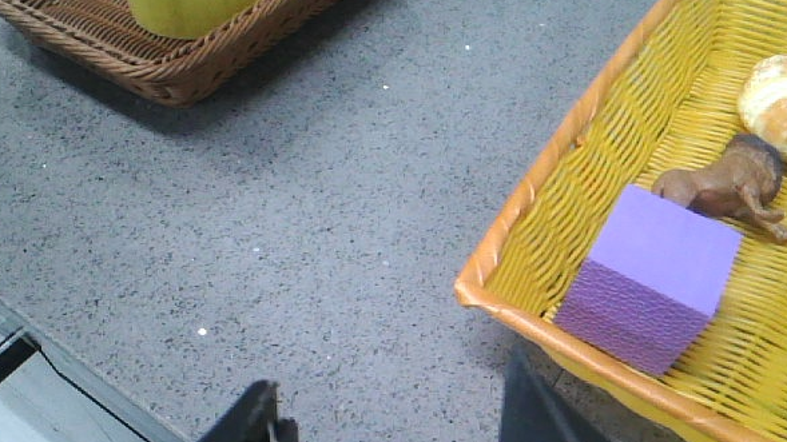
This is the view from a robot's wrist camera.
(1) compared to the yellow basket at pixel x=658, y=111, is the purple sponge block at pixel x=646, y=291 farther from or closer to the camera? Format: JSON
Solution: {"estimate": "closer"}
(2) The brown toy animal at pixel x=738, y=184: move left or right to align with the gripper? Format: JSON
Solution: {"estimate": "left"}
(3) which way sideways does the purple sponge block at pixel x=646, y=291 need to go in the picture to line up with the gripper? Format: JSON
Solution: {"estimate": "left"}
(4) If the brown toy animal at pixel x=738, y=184 marks the destination, how far should the yellow basket at pixel x=658, y=111 travel left/right, up/down and forward/back as the camera sees it? In cm, please. Count right and up and forward as positive. Format: JSON
Solution: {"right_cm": 2.3, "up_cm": -5.5, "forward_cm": -5.8}
